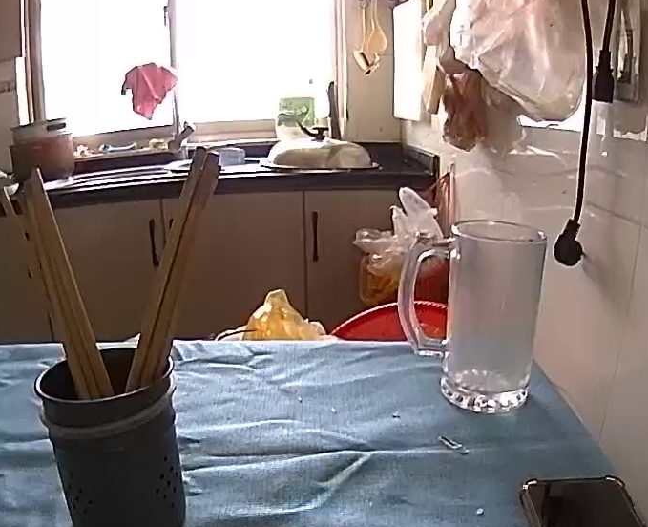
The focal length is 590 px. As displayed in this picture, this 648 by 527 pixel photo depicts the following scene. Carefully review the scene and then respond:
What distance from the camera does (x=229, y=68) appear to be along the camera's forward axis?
203.5 centimetres

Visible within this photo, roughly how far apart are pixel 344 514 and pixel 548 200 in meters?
0.616

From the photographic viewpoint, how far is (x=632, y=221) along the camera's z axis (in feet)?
1.890

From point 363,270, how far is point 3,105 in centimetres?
151.8

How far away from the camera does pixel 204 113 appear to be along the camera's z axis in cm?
207.2

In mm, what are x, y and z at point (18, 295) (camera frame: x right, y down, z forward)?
(-877, 58, 1537)

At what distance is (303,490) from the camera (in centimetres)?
36.9

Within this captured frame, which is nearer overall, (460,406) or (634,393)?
(460,406)

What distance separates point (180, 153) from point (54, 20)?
31.97 inches

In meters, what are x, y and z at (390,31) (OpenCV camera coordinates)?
(0.218, -0.760, 1.798)

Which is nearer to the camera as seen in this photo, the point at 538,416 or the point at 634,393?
the point at 538,416

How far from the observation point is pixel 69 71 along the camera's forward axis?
2.008 m

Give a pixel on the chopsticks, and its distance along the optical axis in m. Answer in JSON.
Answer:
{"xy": [68, 295], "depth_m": 0.330}

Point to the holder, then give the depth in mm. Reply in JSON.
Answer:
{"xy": [114, 462], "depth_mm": 289}

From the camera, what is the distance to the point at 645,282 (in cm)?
54.7

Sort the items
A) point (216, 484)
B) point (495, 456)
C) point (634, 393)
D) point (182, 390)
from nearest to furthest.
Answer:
1. point (216, 484)
2. point (495, 456)
3. point (182, 390)
4. point (634, 393)

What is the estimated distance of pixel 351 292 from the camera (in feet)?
5.191

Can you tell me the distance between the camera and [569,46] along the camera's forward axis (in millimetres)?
637

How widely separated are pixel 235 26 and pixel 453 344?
5.969ft
